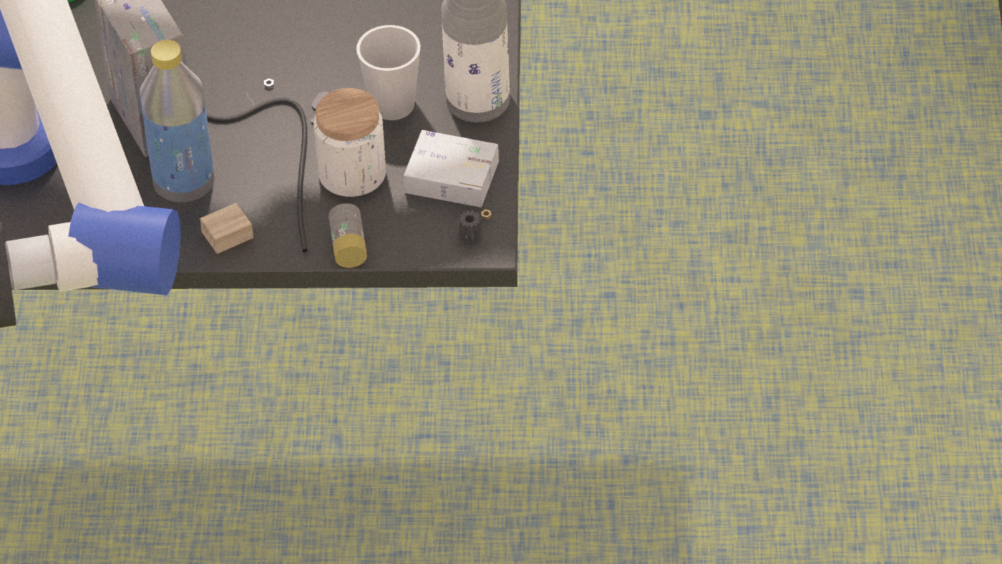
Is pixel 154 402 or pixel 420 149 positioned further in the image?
pixel 154 402

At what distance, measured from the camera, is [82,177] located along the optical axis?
3393 mm

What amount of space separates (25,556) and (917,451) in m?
1.109

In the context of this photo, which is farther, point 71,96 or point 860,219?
point 860,219

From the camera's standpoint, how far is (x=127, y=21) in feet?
11.681

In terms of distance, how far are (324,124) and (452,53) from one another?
16.8cm

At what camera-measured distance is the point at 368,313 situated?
4.420 m

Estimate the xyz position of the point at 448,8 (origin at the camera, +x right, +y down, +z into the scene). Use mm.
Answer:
(-55, -286, 3574)

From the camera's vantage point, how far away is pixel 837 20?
15.585 ft

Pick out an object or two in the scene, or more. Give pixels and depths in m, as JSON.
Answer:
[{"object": "jar", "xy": [349, 142], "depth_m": 3.538}, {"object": "block", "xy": [226, 227], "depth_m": 3.547}]

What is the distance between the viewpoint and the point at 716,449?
167.72 inches

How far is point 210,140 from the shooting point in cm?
366.2

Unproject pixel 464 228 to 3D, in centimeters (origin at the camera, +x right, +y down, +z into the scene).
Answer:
(-3.8, -5.5, 354.9)

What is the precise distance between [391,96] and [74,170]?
40.1cm

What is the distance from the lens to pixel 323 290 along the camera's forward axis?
14.591 feet

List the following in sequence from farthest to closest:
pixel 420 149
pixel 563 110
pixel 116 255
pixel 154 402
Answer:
pixel 563 110 → pixel 154 402 → pixel 420 149 → pixel 116 255

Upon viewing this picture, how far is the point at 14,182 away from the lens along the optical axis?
3.619m

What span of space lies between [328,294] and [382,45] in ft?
2.736
